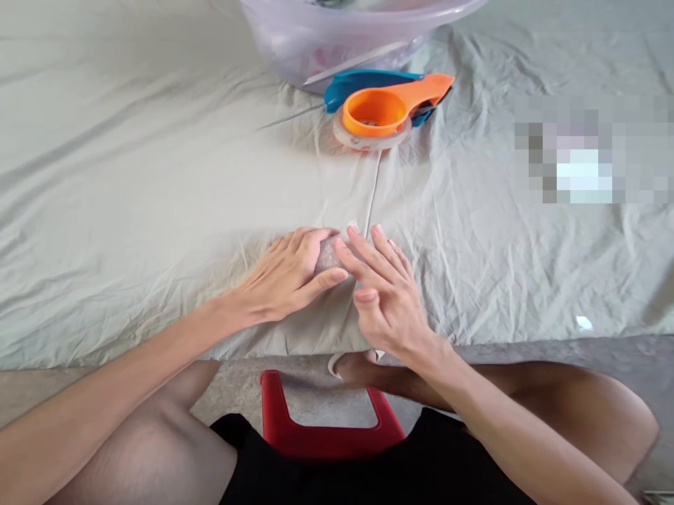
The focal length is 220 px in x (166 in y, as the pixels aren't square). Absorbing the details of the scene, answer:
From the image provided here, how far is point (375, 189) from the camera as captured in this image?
32.8 cm

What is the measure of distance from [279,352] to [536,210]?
1.448 feet

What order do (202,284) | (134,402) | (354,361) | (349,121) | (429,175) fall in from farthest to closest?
1. (354,361)
2. (429,175)
3. (349,121)
4. (202,284)
5. (134,402)

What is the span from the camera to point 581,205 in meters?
0.401

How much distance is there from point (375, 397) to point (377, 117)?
83.9 centimetres

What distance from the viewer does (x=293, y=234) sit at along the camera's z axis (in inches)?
9.65

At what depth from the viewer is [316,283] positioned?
21.0cm

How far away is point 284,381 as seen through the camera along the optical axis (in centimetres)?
70.2

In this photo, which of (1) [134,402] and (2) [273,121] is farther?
(2) [273,121]

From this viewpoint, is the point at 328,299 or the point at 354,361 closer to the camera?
the point at 328,299

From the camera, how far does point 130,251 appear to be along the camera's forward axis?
234 mm

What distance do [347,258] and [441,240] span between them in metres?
0.172

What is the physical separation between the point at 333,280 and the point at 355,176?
8.34 inches

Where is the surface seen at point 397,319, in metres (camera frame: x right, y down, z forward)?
(0.051, 0.079, 0.210)

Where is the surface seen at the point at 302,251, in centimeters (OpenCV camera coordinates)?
(-3.6, -0.1, 22.4)

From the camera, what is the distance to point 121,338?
21.6cm

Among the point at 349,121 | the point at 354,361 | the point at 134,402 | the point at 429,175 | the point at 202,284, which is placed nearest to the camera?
the point at 134,402

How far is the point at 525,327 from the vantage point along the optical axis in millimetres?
344

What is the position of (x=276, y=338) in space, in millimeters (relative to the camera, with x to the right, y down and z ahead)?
(-74, 139, 256)

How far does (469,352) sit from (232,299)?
0.991 metres

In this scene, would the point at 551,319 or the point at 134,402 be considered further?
the point at 551,319

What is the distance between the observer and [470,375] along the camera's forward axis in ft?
0.835

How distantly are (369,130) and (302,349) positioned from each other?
369 mm
